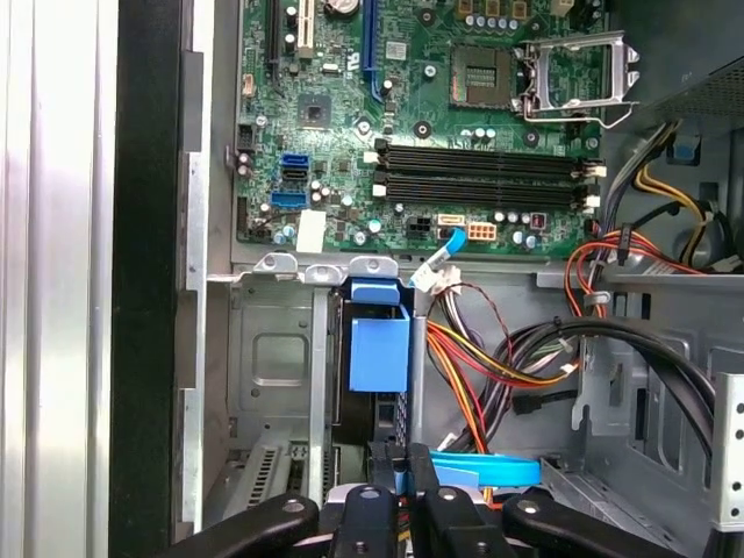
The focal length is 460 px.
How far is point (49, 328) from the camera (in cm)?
30.5
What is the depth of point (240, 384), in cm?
31.1
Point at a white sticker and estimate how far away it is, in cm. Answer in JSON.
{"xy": [310, 231], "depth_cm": 24.1}
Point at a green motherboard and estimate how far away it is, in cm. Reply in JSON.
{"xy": [380, 122], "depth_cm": 30.2}
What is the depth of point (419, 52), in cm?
30.3
